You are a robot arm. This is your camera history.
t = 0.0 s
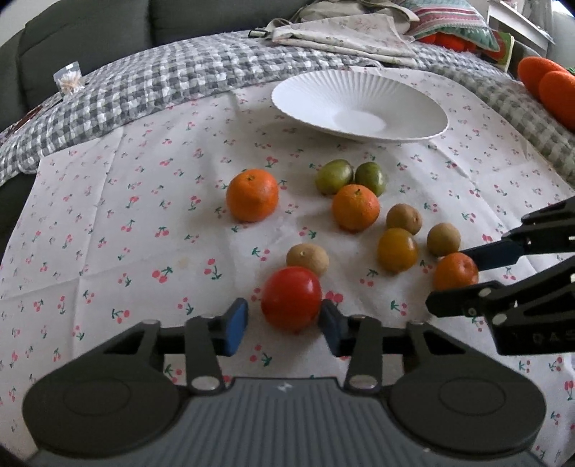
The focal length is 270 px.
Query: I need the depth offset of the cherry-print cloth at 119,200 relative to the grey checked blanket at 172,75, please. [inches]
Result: -4.5
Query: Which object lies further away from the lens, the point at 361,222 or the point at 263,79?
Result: point at 263,79
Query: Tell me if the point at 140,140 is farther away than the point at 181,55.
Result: No
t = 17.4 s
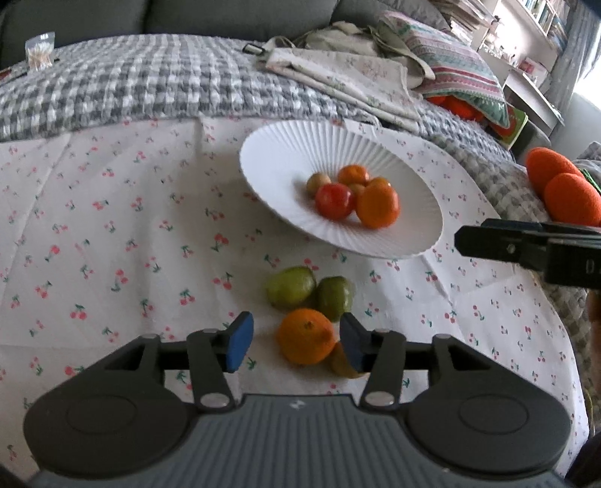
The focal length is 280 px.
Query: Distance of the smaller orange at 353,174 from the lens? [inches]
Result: 11.2
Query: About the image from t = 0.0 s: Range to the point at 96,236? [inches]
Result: 8.7
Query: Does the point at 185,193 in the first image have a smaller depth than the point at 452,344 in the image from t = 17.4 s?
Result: No
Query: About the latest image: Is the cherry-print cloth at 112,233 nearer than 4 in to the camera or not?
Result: No
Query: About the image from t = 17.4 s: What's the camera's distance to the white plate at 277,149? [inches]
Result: 11.1
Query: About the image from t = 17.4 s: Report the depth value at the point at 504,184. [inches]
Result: 14.4
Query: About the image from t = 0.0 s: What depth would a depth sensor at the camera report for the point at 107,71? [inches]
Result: 20.2
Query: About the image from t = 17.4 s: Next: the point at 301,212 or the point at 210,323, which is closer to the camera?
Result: point at 210,323
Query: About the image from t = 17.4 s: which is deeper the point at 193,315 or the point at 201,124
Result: point at 201,124
